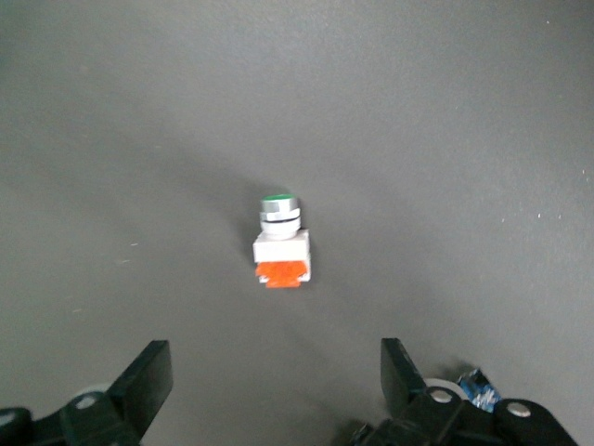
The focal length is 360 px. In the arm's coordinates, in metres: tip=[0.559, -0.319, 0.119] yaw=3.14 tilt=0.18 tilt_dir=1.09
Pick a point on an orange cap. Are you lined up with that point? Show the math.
Orange cap: at (281, 251)
Spot straight below the gripper: (296, 281)
Error right in the image: about -0.010 m
Error up in the image: about 0.022 m
Image right, in the arm's axes = (cos(yaw), sin(yaw)) = (cos(3.14), sin(3.14)) = (-1.000, 0.002)
Image up, in the arm's axes = (-sin(yaw), cos(yaw)) = (-0.002, -1.000)
Move = error right * image right + error up * image up = -0.010 * (-1.000, 0.002) + 0.022 * (-0.002, -1.000) = (0.010, -0.022) m
Target = tip + move = (0.559, -0.319) + (0.010, -0.022) = (0.569, -0.341) m
Distance to move = sqrt(0.010^2 + (-0.022)^2) = 0.024 m
Lined up (within 0.02 m)? 0.024 >= 0.02, so no
